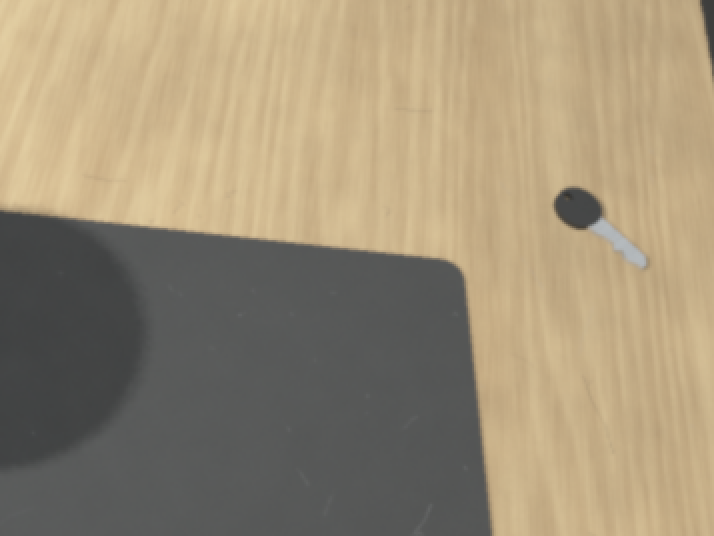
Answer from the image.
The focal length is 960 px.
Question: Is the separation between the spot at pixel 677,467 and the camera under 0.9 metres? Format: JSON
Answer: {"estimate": true}

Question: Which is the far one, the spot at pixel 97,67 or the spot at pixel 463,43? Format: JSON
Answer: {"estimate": "spot at pixel 463,43"}

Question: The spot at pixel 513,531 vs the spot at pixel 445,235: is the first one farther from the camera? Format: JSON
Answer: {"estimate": false}

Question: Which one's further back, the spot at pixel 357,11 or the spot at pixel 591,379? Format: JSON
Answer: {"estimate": "spot at pixel 357,11"}

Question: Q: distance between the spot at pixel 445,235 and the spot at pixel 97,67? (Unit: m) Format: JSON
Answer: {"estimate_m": 0.162}

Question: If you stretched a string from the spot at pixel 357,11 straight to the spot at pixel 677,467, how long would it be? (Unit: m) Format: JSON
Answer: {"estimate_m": 0.243}

